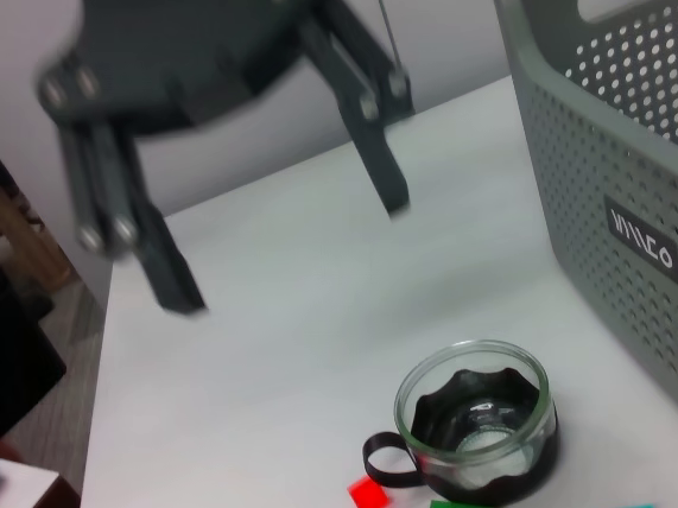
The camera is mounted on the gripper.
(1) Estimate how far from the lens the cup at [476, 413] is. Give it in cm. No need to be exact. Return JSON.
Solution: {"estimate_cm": 38}
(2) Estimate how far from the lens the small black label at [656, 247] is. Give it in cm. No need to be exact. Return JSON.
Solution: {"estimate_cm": 29}
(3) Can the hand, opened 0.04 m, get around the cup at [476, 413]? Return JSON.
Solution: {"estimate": false}
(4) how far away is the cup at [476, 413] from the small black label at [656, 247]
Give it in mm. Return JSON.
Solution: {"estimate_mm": 133}
